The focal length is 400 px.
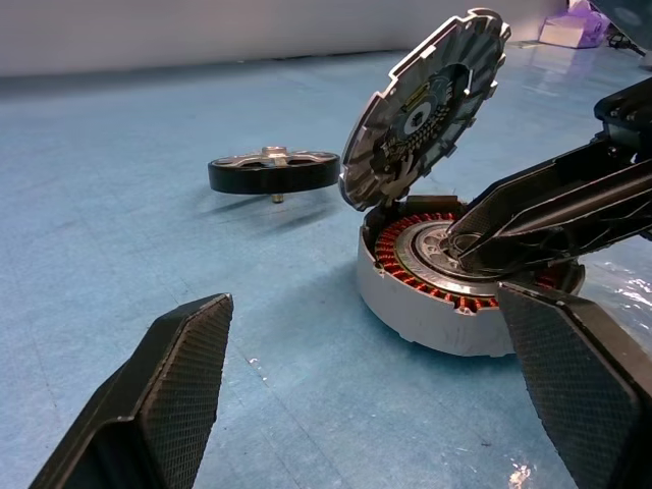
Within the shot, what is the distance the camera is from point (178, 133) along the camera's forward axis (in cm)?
35.3

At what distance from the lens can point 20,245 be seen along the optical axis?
21.5 centimetres

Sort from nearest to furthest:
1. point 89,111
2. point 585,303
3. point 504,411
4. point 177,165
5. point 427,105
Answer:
1. point 585,303
2. point 504,411
3. point 427,105
4. point 177,165
5. point 89,111

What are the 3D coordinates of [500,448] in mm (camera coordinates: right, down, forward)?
(60, 69, 137)

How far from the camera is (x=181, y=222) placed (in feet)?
0.798

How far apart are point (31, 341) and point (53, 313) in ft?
0.055

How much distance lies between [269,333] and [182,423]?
10.2 centimetres

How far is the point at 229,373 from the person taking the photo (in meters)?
0.157

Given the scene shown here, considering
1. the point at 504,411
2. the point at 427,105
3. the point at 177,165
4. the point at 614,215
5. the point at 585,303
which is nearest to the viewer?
the point at 585,303

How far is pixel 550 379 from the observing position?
8.1cm

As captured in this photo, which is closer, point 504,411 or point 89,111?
point 504,411

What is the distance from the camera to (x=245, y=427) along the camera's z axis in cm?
13.9

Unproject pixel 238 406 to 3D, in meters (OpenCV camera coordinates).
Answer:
(-0.032, 0.058, 0.145)

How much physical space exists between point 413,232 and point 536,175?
0.188 ft

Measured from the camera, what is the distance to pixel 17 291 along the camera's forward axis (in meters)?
0.187

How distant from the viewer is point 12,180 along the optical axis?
26.8 cm

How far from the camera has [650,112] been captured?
13.6 cm

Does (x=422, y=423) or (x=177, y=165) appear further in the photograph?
(x=177, y=165)

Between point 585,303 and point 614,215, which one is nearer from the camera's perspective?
point 585,303

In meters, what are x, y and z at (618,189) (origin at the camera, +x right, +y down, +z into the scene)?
(0.095, -0.019, 0.128)

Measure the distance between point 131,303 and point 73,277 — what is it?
0.038 m

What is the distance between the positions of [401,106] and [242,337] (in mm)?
115

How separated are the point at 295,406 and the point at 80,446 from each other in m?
0.098
